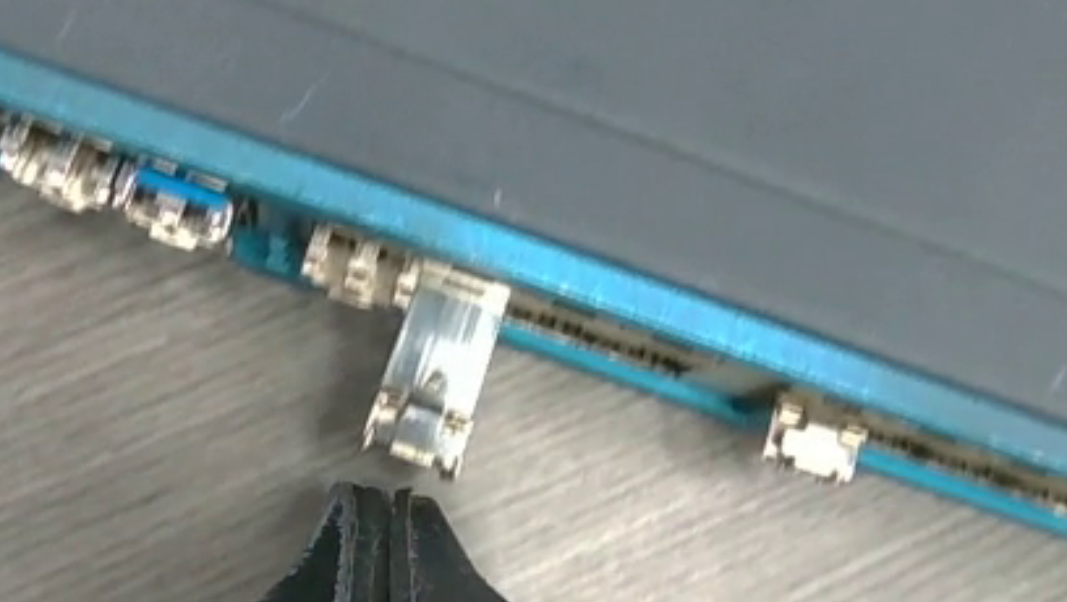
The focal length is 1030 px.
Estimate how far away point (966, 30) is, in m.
0.132
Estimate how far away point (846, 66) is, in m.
0.128
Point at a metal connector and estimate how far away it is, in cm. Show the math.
Position in the image: (451, 325)
Endpoints: (391, 355), (481, 381)
Size in the image = √((481 - 391)² + (381 - 355)²) = 94 px
Actual size ≈ 1.3 cm
Depth = focal length · actual size / size in the image = 1030 · 1.3 / 94 = 14.2 cm
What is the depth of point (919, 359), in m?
0.124
